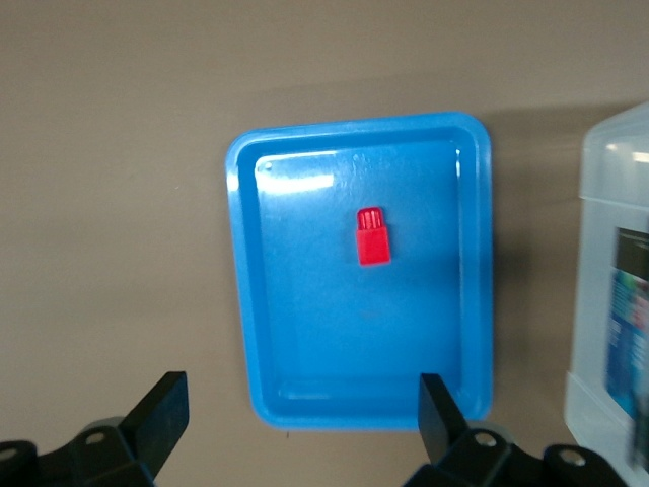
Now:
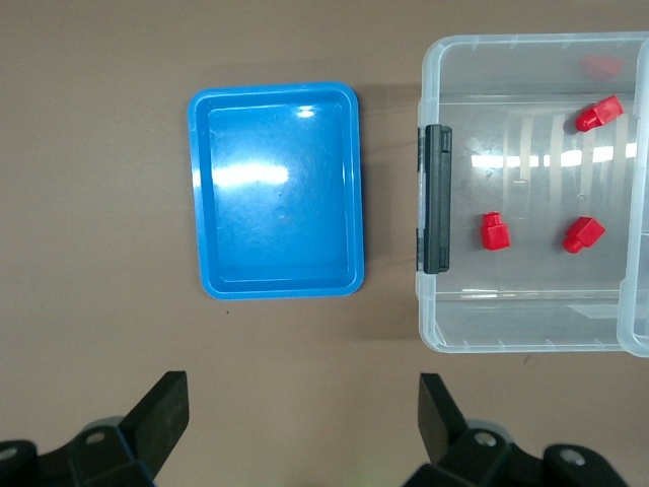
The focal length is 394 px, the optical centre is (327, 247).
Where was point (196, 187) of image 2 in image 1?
[240, 268]
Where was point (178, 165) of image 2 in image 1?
[214, 237]
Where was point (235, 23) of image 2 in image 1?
[293, 25]
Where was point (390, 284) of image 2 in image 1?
[527, 407]
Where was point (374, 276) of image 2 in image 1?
[502, 395]
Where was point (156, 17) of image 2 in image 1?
[177, 23]
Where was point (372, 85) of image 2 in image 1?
[508, 112]
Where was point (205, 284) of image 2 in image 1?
[256, 406]
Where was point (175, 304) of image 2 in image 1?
[216, 425]
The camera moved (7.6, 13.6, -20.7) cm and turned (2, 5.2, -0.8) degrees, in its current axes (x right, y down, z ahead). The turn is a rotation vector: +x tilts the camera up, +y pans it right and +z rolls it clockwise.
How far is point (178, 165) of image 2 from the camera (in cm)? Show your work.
Match in image 1: (214, 237)
Lens distortion: small
Corrected for the turn = (214, 237) rotated by (-2, -5.2, 0.8) degrees = (174, 249)
Parallax in y = 249 - 165 = 84 px
Pixels from centre = 249 - 247 = 2 px
Depth = (focal length × move down - pixels from centre × move ahead) / parallax = (394 × 13.6 - 2 × (-20.7)) / 84 = (5358.4 - (-41.4)) / 84 = 5399.8 / 84 = 64.3 cm
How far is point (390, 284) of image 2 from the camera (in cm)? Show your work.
Match in image 1: (527, 407)
Lens distortion: small
Corrected for the turn = (527, 407) rotated by (-2, -5.2, 0.8) degrees = (484, 419)
Parallax in y = 419 - 284 = 135 px
Pixels from centre = 419 - 247 = 172 px
Depth = (focal length × move down - pixels from centre × move ahead) / parallax = (394 × 13.6 - 172 × (-20.7)) / 135 = (5358.4 - (-3560.4)) / 135 = 8918.8 / 135 = 66.1 cm
